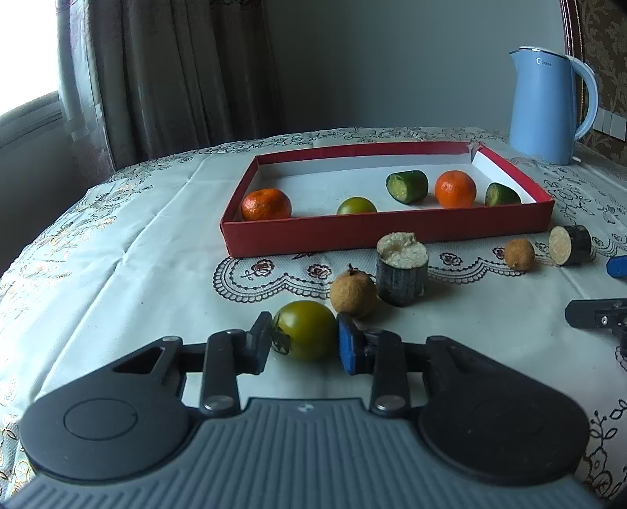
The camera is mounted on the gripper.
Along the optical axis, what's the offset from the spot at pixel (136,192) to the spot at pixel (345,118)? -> 74 cm
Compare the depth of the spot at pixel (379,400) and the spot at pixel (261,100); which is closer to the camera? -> The spot at pixel (379,400)
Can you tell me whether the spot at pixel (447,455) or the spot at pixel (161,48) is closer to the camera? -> The spot at pixel (447,455)
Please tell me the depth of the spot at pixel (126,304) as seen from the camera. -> 20 cm
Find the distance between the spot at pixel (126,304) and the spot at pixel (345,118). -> 118 cm
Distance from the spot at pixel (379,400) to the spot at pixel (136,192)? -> 50 cm
